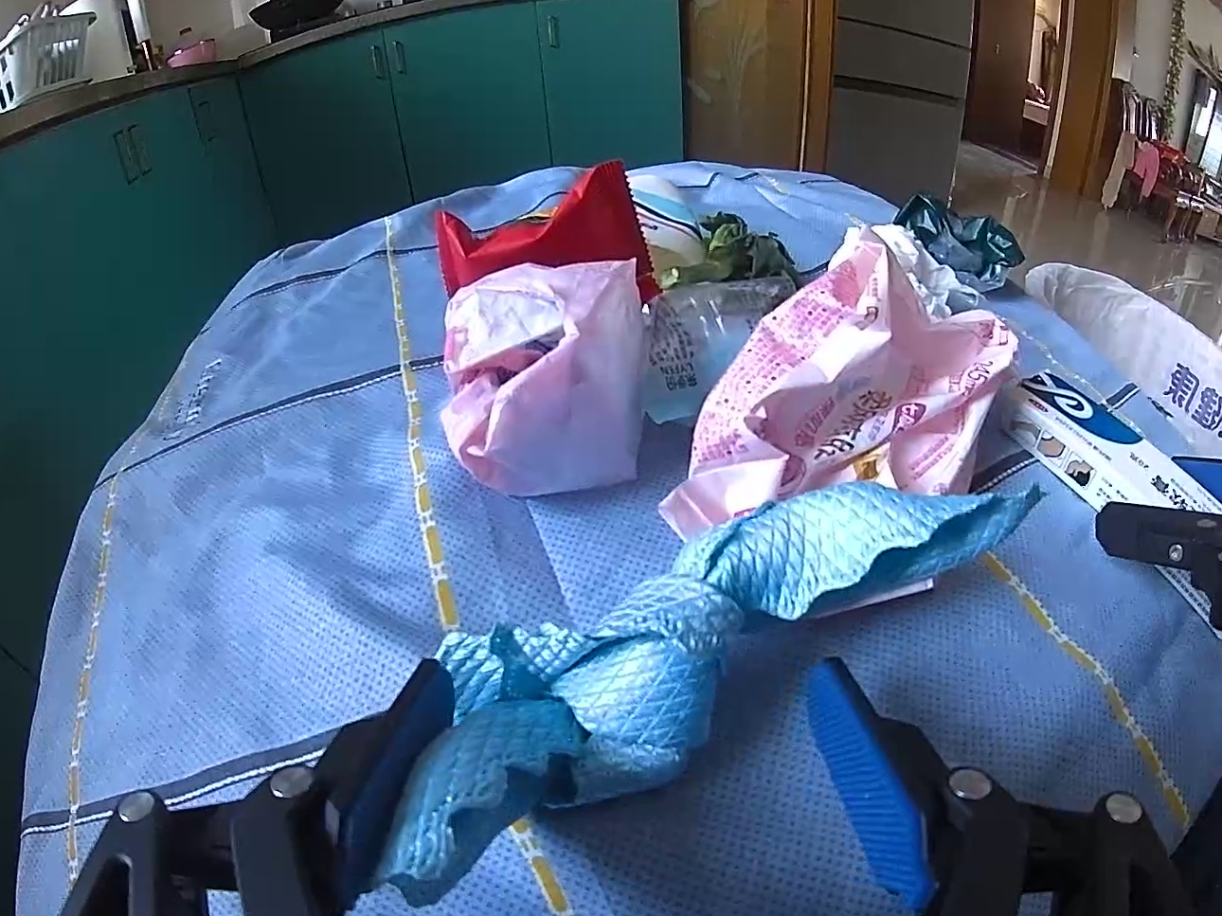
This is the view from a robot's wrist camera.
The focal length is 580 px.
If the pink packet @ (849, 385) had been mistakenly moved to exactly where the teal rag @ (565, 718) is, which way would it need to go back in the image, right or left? right
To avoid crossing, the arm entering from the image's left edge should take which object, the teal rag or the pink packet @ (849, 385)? the teal rag
